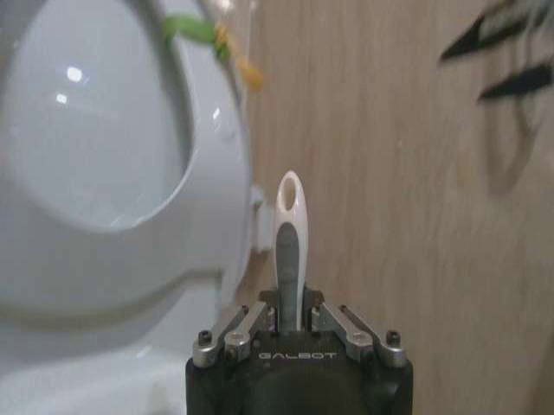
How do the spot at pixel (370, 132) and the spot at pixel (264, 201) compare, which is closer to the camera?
the spot at pixel (370, 132)

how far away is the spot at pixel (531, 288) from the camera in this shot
approx. 0.432m

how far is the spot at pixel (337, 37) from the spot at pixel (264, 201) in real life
approx. 0.371m

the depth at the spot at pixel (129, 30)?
approx. 0.383m

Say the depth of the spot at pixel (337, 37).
approx. 0.720m

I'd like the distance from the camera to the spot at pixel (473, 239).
approx. 0.489m

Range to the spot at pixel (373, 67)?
approx. 0.645m

